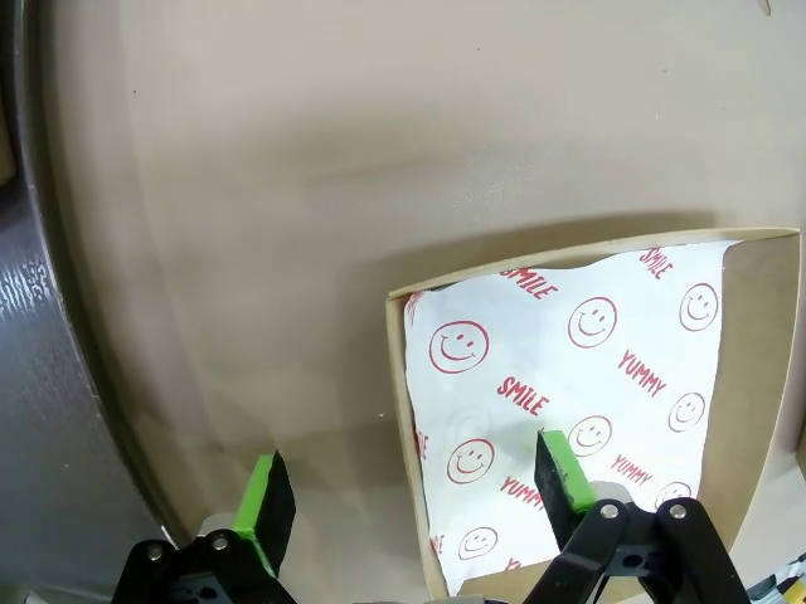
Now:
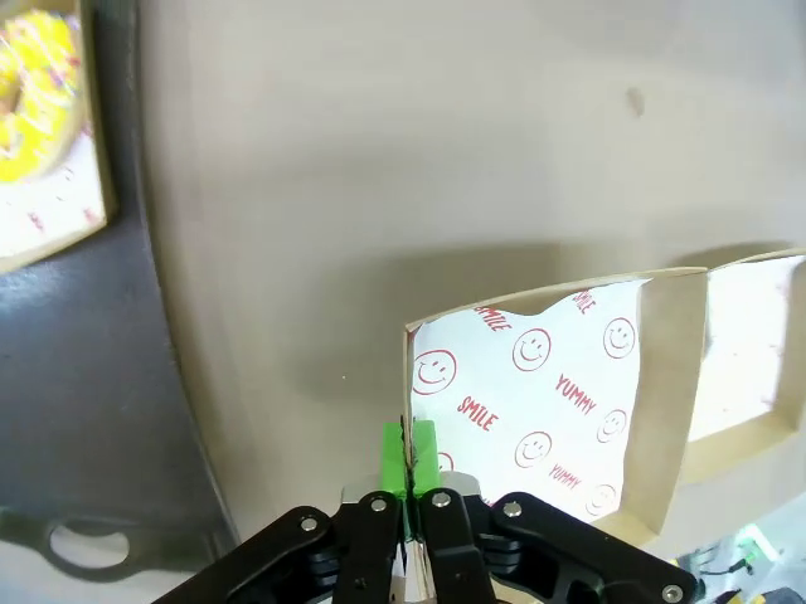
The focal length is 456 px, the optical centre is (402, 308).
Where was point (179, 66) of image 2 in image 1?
out of view
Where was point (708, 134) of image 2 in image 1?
out of view
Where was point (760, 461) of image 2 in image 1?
out of view
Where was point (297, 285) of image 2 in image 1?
[289, 268]
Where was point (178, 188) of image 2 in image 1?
[93, 129]
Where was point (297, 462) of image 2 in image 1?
[312, 531]
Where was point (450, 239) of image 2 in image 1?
[543, 180]
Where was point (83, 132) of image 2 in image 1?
out of view
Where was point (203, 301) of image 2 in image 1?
[142, 305]
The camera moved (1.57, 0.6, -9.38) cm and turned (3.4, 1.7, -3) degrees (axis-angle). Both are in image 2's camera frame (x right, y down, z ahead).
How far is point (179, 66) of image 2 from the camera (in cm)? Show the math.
In image 1: out of view, so can't triangulate
Depth by eye: about 18.9 cm
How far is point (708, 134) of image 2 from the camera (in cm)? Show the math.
In image 1: out of view, so can't triangulate
Depth by eye: about 21.4 cm
